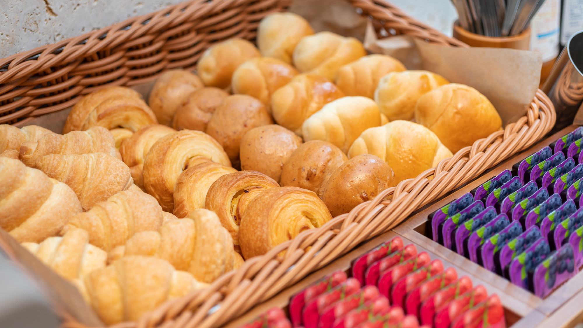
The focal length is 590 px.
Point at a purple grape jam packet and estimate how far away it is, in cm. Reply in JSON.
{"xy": [554, 271], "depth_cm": 42.1}
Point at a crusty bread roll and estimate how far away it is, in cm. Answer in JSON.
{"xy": [401, 147], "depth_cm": 56.9}
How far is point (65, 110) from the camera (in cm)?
65.5
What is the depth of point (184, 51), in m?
0.754
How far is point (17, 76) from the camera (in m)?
0.579
